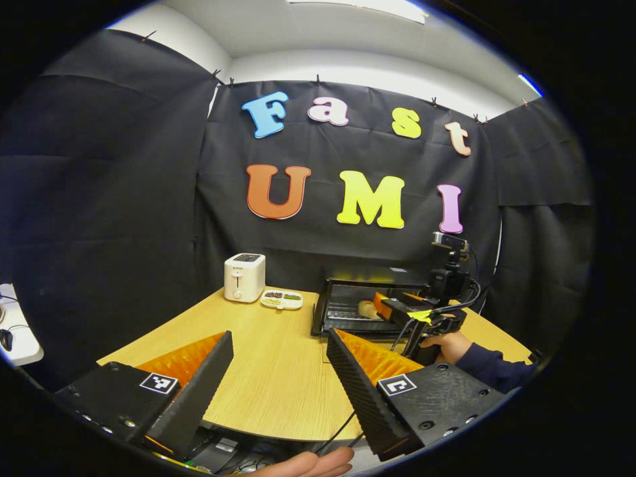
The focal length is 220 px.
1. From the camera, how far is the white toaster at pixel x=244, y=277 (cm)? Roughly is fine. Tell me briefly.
About 62cm.
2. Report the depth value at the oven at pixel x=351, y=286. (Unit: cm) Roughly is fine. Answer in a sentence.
That's 48cm.
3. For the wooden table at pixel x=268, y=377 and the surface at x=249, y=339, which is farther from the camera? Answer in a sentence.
The surface at x=249, y=339 is further.
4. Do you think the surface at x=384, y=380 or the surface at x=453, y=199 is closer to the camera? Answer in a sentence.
The surface at x=384, y=380 is in front.
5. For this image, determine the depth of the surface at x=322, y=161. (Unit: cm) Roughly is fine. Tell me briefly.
96cm from the camera.
